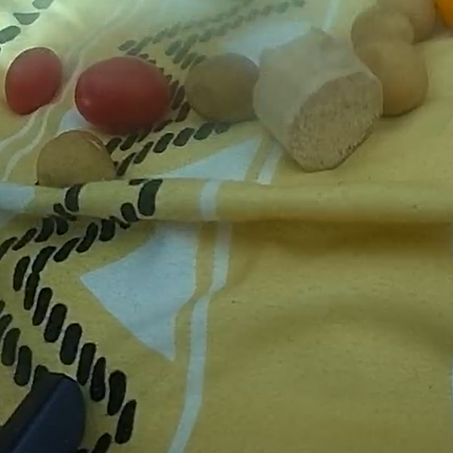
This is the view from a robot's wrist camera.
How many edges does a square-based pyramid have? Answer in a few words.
Eight edges
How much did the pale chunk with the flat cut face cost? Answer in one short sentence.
The photo can't show what it cost, so I can't tell.
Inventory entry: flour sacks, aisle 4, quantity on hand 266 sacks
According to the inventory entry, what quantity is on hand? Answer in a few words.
266 sacks
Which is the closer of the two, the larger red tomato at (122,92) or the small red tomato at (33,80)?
the larger red tomato
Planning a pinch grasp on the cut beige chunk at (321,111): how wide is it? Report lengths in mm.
about 31 mm
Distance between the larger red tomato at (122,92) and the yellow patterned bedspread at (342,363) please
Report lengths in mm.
about 111 mm
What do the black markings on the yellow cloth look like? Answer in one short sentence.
They are rows of short, slanted dashes that look like twisted rope.
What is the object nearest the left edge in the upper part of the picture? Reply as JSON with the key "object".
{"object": "red tomato"}
